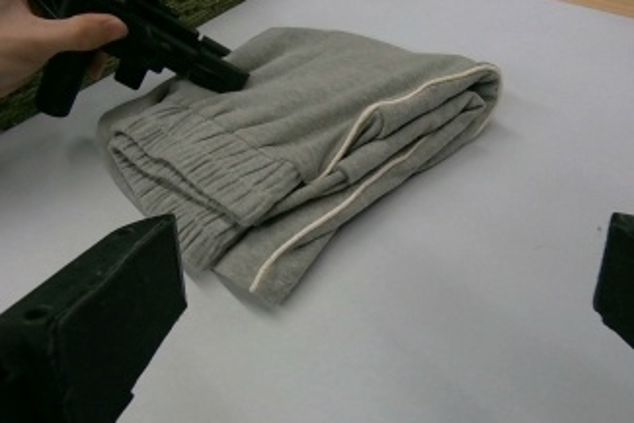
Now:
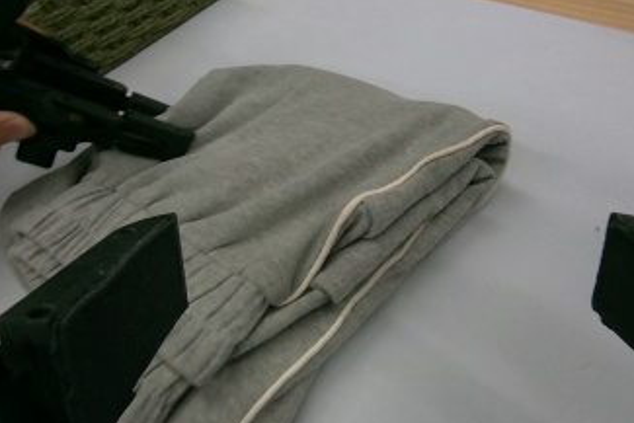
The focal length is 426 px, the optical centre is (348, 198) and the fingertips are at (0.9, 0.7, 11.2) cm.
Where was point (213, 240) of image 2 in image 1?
[263, 139]
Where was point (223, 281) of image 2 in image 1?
[268, 165]
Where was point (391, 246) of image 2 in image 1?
[397, 145]
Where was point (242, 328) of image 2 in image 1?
[281, 191]
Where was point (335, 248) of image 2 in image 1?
[354, 144]
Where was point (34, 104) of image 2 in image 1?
[138, 29]
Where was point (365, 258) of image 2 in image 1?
[376, 151]
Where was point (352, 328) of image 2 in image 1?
[362, 205]
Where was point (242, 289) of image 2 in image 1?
[283, 166]
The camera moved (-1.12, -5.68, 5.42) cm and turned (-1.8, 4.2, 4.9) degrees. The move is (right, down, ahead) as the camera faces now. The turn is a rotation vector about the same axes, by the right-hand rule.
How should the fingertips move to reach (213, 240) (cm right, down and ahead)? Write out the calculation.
In image 1: (263, 139)
Lens distortion: small
With the camera's turn undone = (263, 139) rotated by (1.8, -4.2, -4.9) degrees = (224, 133)
Parallax in y = 133 − 240 = -107 px
Pixels from centre = 133 − 198 = -65 px
Depth = (focal length × move down − pixels from centre × move ahead) / parallax = (426 × (-5.68) − (-65) × 5.42) / (-107) = (-2419.68 − (-352.3)) / (-107) = -2067.38 / (-107) = 19.3 cm
Right of the camera = (x − centre x) × depth / focal length = (213 − 348) × 19.3 / 426 = -6.1 cm
Down from the camera = (y − centre y) × depth / focal length = (240 − 198) × 19.3 / 426 = 1.9 cm
From the fingertips = (right, down, depth) − fingertips = (-6.1, 1.9, 19.3) − (0.9, 0.7, 11.2) = (-7.0, 1.2, 8.1) cm
Between the fingers? no
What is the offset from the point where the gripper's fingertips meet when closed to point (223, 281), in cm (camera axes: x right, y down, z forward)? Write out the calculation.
In image 1: (268, 165)
Lens distortion: small
With the camera's turn undone = (268, 165) rotated by (1.8, -4.2, -4.9) degrees = (232, 159)
Parallax in y = 159 − 281 = -122 px
Pixels from centre = 159 − 198 = -39 px
Depth = (focal length × move down − pixels from centre × move ahead) / parallax = (426 × (-5.68) − (-39) × 5.42) / (-122) = (-2419.68 − (-211.38)) / (-122) = -2208.3 / (-122) = 18.1 cm
Right of the camera = (x − centre x) × depth / focal length = (223 − 348) × 18.1 / 426 = -5.3 cm
Down from the camera = (y − centre y) × depth / focal length = (281 − 198) × 18.1 / 426 = 3.5 cm
From the fingertips = (right, down, depth) − fingertips = (-5.3, 3.5, 18.1) − (0.9, 0.7, 11.2) = (-6.2, 2.8, 6.9) cm
Between the fingers? no
